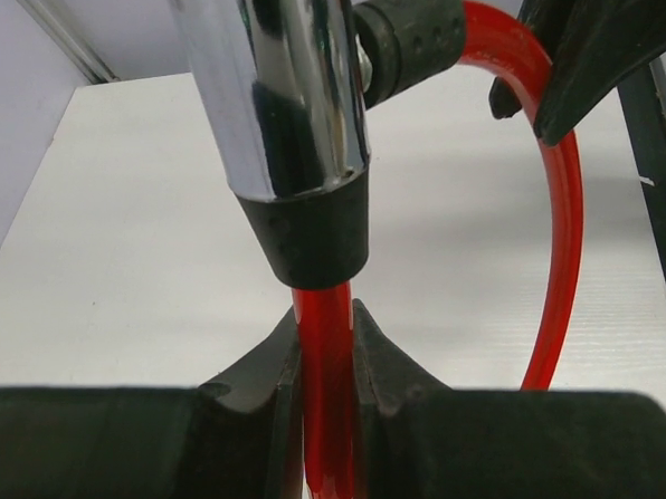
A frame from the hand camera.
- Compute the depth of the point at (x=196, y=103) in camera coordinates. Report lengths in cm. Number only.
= 56.7
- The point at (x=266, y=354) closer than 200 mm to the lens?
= yes
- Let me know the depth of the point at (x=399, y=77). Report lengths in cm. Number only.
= 8.7
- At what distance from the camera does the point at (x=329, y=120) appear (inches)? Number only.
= 2.8
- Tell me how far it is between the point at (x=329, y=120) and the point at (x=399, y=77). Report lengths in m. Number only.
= 0.025
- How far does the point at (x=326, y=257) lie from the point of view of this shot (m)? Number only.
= 0.086
